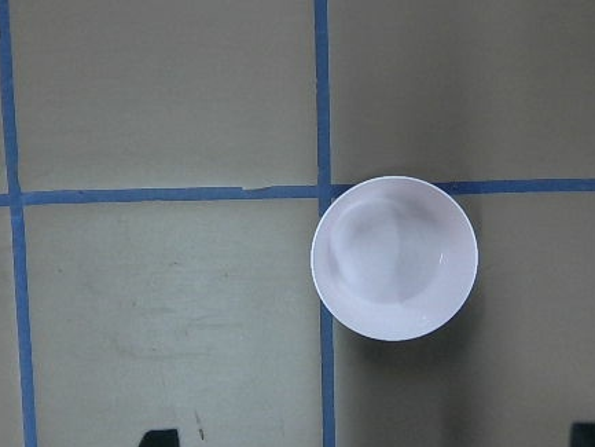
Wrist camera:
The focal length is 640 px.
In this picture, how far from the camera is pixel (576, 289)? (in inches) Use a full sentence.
The camera is separated from pixel (576, 289) by 19.6 in.
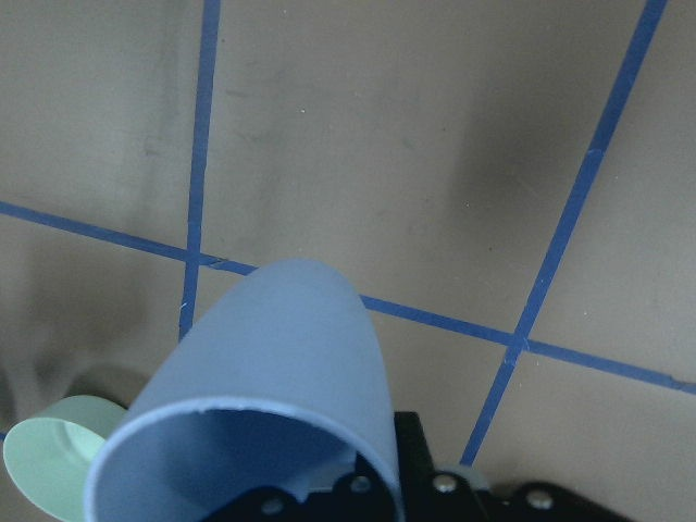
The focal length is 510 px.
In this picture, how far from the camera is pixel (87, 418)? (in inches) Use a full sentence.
The camera is separated from pixel (87, 418) by 15.6 in.
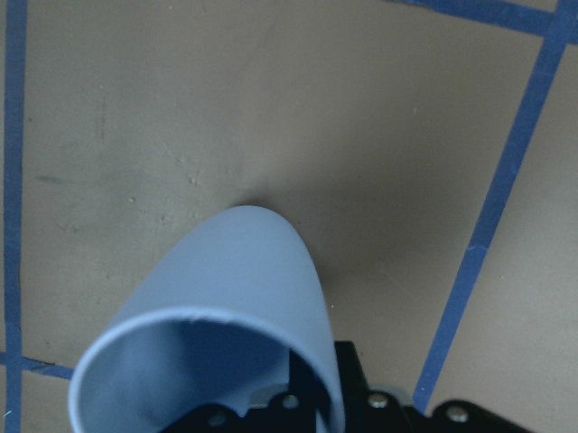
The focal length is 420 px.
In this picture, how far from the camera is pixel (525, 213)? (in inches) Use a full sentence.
The camera is separated from pixel (525, 213) by 7.8 in.
